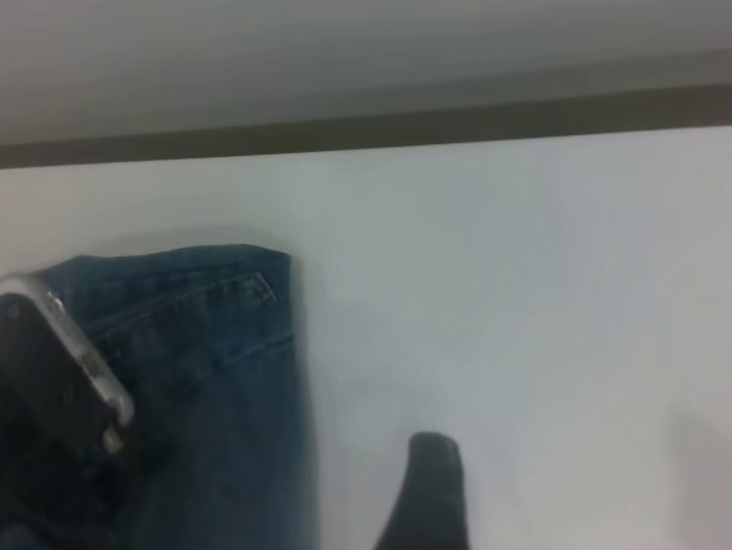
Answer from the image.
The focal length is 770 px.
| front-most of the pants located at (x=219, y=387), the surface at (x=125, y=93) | pants located at (x=219, y=387) |
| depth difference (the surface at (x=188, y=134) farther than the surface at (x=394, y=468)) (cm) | 21 |
